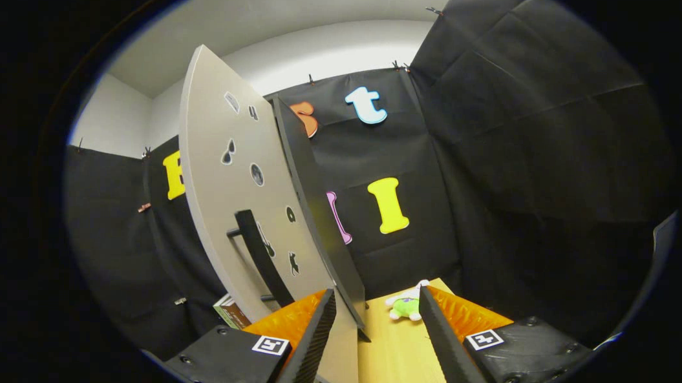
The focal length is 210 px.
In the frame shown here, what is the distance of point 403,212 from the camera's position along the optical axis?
0.973 meters

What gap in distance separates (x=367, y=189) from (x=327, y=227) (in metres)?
0.439

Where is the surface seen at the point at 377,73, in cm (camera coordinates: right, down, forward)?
(19.2, -80.1, 104.3)

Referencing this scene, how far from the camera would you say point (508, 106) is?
449 millimetres

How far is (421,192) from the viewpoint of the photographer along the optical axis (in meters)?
0.981

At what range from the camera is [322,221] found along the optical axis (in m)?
0.566

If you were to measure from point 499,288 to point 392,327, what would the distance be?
57.5 cm

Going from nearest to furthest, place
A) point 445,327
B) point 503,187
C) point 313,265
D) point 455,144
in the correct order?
point 445,327 → point 313,265 → point 503,187 → point 455,144

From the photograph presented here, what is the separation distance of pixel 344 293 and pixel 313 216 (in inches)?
9.62

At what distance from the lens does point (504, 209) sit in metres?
0.601

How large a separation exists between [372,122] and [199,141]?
3.053ft

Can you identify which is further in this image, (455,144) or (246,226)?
(455,144)

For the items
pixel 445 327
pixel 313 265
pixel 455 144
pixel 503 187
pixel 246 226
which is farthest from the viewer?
pixel 455 144

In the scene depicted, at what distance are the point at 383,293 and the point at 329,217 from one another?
0.624 m

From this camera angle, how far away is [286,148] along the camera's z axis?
0.501 meters

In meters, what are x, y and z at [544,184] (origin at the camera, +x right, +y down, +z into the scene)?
(0.596, -0.031, 0.392)

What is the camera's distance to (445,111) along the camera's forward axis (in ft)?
2.709

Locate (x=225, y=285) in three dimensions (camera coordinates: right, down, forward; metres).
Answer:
(-0.124, 0.107, 0.170)

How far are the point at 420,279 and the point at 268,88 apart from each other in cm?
154.0

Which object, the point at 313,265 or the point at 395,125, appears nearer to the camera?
the point at 313,265

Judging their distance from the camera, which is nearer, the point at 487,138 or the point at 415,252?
the point at 487,138

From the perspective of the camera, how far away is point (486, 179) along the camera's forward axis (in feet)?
2.210

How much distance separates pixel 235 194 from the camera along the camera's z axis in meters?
0.249
